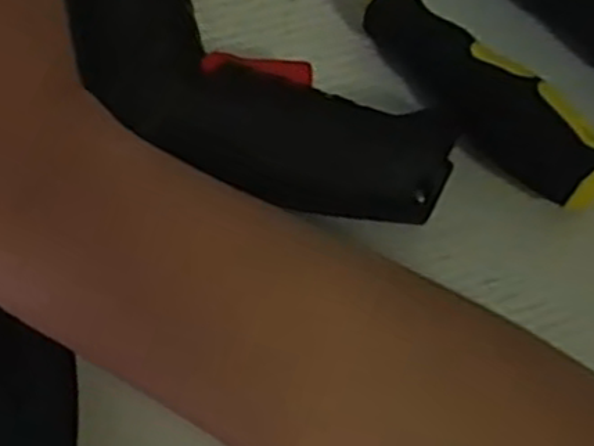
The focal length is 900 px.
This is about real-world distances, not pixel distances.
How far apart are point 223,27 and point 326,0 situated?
0.043 m

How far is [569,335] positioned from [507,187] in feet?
0.178

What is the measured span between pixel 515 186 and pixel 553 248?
0.96 inches

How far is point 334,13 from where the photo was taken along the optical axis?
1.157 feet

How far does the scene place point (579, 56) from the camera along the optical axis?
350 mm

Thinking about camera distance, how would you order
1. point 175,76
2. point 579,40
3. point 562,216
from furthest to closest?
point 579,40 > point 562,216 > point 175,76

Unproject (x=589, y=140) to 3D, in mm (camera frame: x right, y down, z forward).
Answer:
(93, -27, 299)

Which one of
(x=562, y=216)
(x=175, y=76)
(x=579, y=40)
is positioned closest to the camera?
(x=175, y=76)

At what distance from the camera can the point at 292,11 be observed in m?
0.352

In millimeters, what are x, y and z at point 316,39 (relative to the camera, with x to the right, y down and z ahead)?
(7, -70, 346)

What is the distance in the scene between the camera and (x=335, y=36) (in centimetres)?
34.8

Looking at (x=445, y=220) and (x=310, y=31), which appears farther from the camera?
(x=310, y=31)

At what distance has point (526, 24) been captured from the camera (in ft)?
1.171

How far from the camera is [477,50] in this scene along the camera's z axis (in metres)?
0.316

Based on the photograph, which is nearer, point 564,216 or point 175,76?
point 175,76

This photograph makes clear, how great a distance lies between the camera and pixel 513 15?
35.9 cm

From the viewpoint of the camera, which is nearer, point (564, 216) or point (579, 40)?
point (564, 216)

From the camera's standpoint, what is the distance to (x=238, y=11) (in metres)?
0.348

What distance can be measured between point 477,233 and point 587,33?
96 millimetres

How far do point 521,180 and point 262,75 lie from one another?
94 millimetres

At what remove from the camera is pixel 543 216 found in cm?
31.9

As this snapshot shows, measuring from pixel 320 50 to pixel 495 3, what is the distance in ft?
0.242

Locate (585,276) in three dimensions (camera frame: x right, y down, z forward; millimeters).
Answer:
(95, 18, 312)
